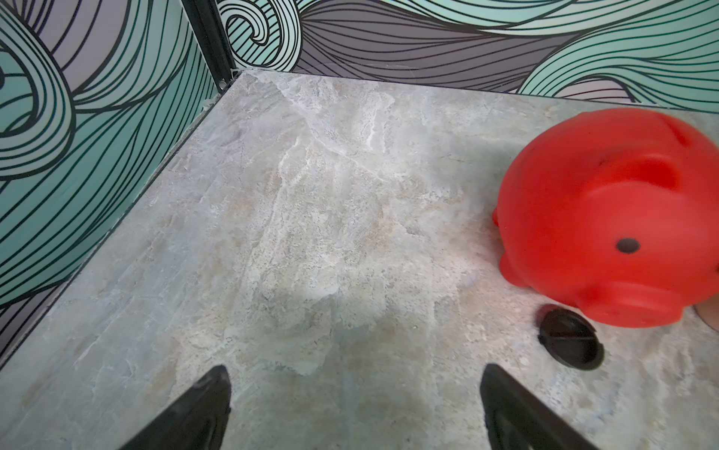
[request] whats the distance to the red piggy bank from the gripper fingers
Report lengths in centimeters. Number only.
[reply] 13.1
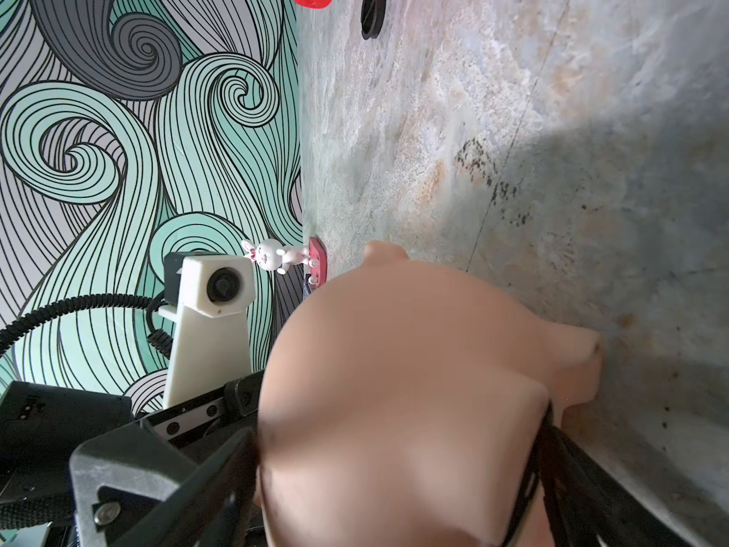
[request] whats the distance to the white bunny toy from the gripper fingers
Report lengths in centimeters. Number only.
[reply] 38.5
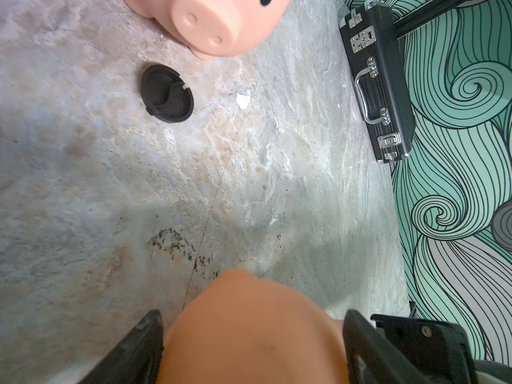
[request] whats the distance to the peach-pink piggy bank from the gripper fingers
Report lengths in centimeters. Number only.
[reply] 13.8
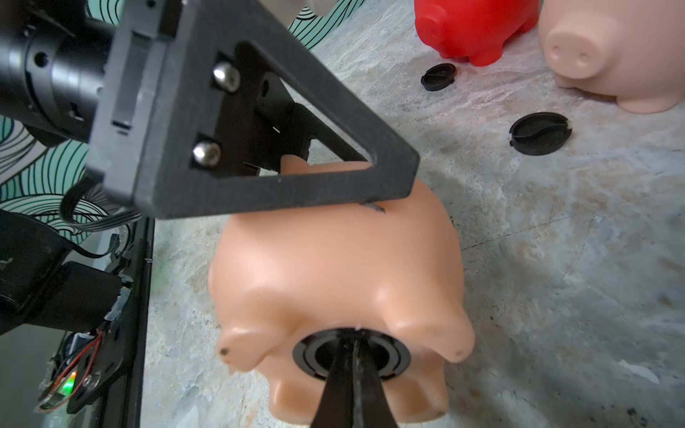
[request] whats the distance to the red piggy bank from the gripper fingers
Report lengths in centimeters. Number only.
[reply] 24.5
